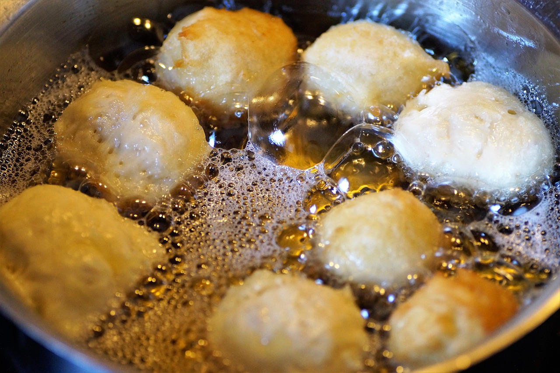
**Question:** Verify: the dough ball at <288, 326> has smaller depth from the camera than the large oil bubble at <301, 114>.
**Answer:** Yes

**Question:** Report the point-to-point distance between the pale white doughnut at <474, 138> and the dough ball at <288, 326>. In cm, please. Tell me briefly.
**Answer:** Just about 9.8 centimetres.

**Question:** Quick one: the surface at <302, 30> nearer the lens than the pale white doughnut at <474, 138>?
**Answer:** No

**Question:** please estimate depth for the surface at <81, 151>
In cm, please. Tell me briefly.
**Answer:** Somewhere near 26.4 centimetres.

